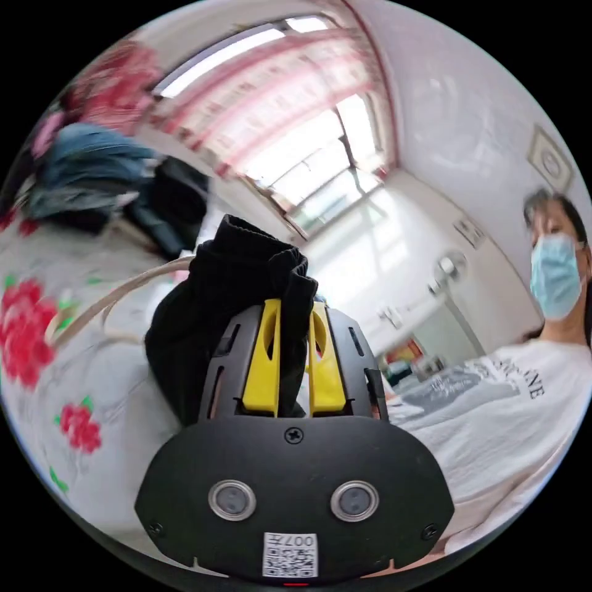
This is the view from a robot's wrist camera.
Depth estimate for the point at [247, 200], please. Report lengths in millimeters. 1582
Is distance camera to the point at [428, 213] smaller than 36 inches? Nope
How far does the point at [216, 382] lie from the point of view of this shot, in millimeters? 67
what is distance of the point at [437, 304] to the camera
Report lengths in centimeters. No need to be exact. 151
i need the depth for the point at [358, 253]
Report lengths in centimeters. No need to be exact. 202
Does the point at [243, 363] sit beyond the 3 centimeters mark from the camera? Yep
